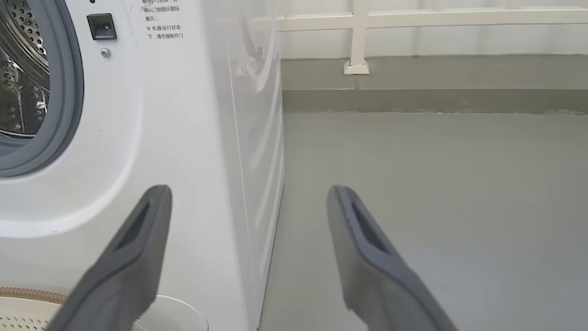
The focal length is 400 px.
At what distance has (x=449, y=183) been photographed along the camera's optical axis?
0.869m

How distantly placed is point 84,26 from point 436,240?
64.9cm

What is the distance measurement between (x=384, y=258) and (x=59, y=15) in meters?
0.334

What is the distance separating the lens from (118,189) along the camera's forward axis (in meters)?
0.384

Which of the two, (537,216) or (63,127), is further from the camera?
(537,216)

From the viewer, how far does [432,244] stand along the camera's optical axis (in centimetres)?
73.1

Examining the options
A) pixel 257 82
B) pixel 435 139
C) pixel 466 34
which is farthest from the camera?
pixel 466 34

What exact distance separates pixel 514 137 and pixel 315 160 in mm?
473

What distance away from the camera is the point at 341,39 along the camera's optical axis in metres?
1.194

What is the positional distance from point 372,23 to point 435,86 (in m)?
0.234

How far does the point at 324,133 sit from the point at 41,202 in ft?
2.382

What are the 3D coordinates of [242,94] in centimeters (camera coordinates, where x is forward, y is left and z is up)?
(40.4, 5.4, 7.4)

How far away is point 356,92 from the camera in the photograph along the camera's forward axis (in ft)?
3.592

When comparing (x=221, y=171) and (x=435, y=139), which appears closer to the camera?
(x=221, y=171)

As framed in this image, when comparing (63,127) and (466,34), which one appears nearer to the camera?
(63,127)

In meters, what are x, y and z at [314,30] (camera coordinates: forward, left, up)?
(1.077, -0.055, 0.369)

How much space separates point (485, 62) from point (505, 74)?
0.089m

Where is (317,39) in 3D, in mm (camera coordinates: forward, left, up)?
(1199, -70, 381)

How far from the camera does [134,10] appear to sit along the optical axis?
0.275m

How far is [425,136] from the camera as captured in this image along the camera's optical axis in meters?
1.019

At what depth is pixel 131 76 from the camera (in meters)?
0.325

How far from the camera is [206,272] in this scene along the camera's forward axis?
44.7cm

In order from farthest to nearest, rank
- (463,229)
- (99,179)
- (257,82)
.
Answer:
(463,229) → (257,82) → (99,179)
